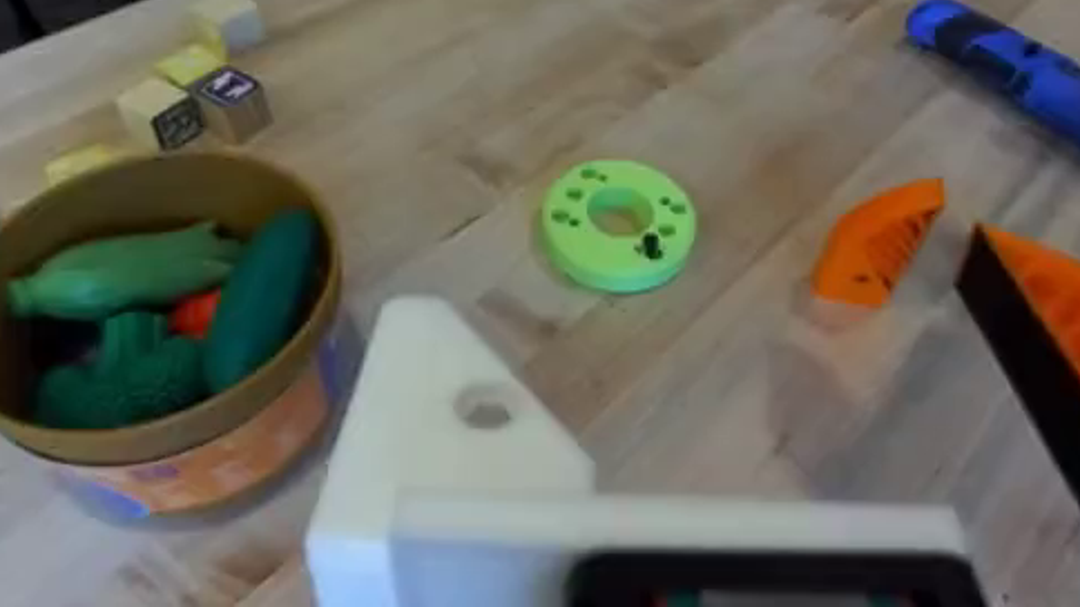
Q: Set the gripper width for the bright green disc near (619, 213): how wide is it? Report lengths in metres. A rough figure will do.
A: Somewhere near 0.09 m.
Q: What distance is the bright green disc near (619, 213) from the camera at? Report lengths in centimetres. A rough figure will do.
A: Roughly 49 cm from the viewpoint.
